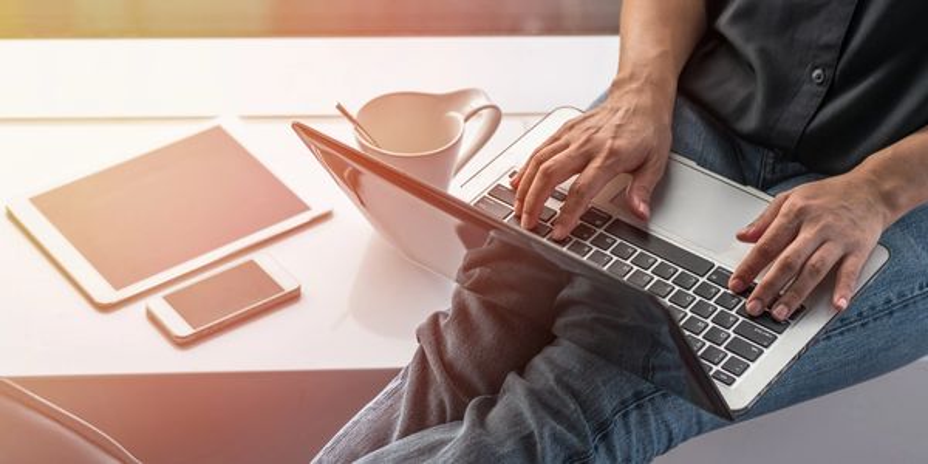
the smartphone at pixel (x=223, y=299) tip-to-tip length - 0.12 m
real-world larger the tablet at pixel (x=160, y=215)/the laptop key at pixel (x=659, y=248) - the tablet
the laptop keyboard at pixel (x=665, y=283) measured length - 0.25 m
